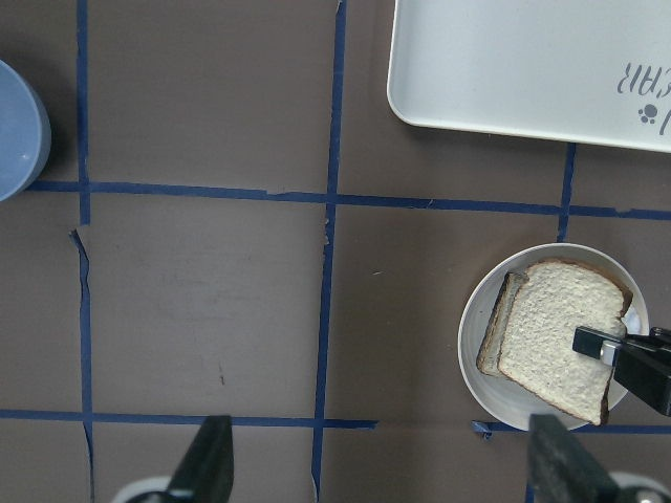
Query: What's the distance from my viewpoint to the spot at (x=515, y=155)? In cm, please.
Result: 48.9 cm
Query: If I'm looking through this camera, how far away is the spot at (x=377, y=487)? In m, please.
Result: 0.532 m
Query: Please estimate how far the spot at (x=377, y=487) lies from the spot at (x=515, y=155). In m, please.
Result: 0.382 m
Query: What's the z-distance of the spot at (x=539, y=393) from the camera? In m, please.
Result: 0.485 m
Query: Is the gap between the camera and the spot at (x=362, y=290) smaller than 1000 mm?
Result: yes
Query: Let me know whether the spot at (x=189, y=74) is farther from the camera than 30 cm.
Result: yes
